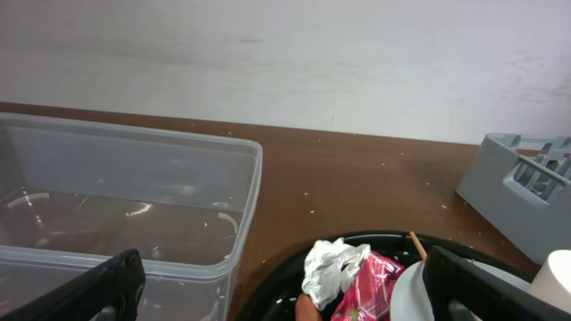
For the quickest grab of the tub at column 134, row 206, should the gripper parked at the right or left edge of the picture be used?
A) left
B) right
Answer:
A
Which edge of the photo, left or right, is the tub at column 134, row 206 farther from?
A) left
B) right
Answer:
B
